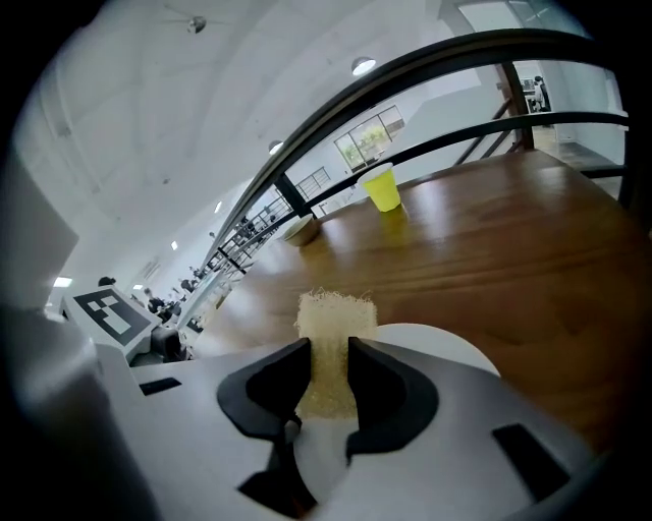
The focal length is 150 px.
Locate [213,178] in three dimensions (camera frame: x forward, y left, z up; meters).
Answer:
(3.363, 3.199, 2.328)

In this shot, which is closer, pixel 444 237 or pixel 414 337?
pixel 414 337

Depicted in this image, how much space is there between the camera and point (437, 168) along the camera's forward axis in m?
1.361

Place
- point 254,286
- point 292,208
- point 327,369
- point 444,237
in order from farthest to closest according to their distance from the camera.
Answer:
point 292,208 → point 254,286 → point 444,237 → point 327,369

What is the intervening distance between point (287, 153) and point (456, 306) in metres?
0.621

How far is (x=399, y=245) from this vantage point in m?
0.200

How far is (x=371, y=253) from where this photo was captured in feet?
0.735

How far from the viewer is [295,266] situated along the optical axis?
0.352 metres

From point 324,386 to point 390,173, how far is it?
31.7cm

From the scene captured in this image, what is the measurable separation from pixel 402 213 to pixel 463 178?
0.473 feet

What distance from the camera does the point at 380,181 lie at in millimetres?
248

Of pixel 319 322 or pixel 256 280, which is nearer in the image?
pixel 319 322

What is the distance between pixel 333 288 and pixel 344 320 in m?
0.109

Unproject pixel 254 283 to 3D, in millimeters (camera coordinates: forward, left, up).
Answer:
(447, 232, -65)

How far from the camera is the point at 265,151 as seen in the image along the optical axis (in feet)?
12.956

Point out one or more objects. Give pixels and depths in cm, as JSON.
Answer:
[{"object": "pale yellow scrub sponge", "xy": [333, 341], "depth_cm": 10.3}]

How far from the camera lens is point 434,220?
0.630 ft

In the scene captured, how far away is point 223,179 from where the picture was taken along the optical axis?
11.823 feet
